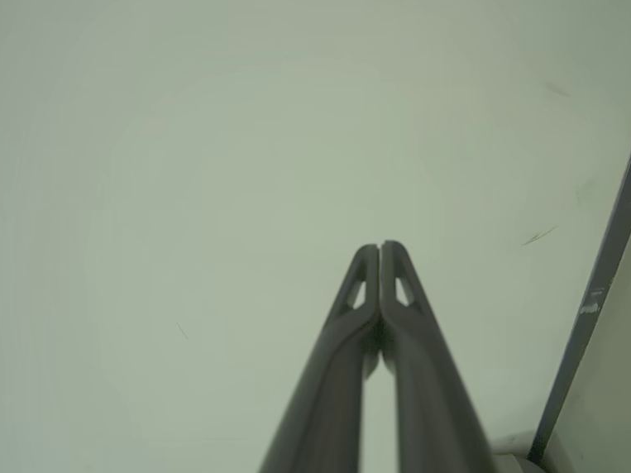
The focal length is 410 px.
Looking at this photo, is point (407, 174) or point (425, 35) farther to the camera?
point (407, 174)

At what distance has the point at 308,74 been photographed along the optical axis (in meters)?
0.501

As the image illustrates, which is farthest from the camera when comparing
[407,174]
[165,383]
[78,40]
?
[165,383]

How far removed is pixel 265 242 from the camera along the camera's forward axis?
24.46 inches

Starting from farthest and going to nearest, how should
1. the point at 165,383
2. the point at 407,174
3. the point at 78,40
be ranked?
1. the point at 165,383
2. the point at 407,174
3. the point at 78,40

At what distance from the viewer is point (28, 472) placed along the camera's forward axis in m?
0.761

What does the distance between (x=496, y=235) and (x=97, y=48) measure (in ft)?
1.972

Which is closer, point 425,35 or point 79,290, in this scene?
point 425,35

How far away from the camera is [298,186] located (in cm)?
58.1

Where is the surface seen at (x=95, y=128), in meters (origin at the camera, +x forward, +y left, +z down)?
(0.524, 0.264, -0.131)

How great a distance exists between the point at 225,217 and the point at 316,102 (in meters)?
0.208

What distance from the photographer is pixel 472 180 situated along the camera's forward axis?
60.1cm

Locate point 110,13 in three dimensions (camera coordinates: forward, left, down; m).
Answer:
(0.450, 0.214, -0.234)

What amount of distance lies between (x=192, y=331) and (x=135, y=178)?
274mm

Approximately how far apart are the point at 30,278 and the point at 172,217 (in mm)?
235

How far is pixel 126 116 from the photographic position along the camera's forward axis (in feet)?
1.700

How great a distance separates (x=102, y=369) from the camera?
2.385 ft

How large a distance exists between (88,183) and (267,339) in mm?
359

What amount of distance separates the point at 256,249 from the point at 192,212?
0.105 metres

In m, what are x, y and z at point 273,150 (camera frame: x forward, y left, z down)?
(0.557, 0.054, -0.114)

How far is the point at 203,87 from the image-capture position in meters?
0.505

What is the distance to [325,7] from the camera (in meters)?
0.454

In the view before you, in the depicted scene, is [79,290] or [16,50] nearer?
[16,50]
